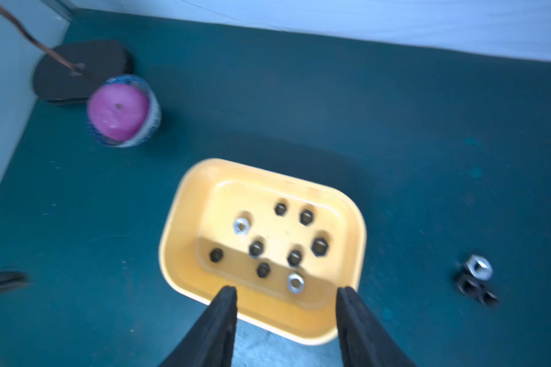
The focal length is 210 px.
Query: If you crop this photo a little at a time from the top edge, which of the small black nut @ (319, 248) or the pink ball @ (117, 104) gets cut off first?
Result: The pink ball
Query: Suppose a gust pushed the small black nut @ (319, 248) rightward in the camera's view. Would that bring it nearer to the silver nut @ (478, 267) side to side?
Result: Yes
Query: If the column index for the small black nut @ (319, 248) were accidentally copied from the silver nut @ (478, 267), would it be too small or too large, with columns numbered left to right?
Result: Too large
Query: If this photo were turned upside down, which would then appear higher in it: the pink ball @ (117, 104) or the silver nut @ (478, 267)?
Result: The silver nut
